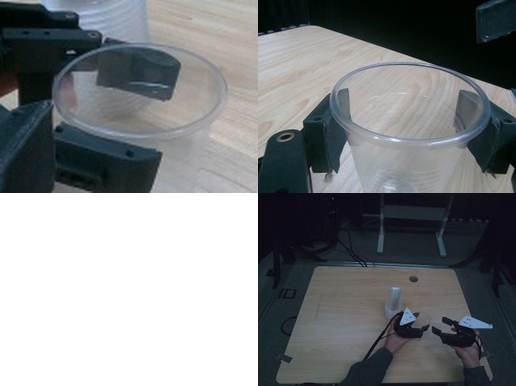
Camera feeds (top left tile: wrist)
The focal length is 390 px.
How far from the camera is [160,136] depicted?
0.465 feet

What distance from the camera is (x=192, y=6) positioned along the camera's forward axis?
0.423 metres

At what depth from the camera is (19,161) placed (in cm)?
7.9

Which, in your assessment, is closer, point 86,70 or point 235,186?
point 86,70

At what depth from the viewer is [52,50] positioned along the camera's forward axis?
7.54 inches

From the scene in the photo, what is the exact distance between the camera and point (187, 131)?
14.4cm

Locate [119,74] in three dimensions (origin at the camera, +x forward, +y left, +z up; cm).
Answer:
(19.0, 0.5, 1.1)

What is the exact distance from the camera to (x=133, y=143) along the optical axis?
14.1 cm

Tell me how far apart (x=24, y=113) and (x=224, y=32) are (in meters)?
0.308

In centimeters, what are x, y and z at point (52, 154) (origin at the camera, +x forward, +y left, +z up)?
(10.2, 2.0, -1.5)

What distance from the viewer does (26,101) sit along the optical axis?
0.688ft

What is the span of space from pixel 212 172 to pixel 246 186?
23mm

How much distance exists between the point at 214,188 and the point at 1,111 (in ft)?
0.482

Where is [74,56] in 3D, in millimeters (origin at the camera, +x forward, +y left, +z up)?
(195, 27, 20)

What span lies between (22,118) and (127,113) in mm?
107

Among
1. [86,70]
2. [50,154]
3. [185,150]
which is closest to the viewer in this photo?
[50,154]

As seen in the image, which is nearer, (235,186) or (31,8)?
(31,8)

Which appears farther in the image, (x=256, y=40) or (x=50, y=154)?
(x=256, y=40)

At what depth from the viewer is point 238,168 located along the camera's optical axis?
24.7 centimetres

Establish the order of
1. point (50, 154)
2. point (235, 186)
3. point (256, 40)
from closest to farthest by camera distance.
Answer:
point (50, 154), point (235, 186), point (256, 40)

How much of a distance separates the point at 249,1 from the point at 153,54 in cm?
26.8

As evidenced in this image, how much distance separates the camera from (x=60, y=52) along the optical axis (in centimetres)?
19.3

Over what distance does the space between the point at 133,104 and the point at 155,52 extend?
29mm
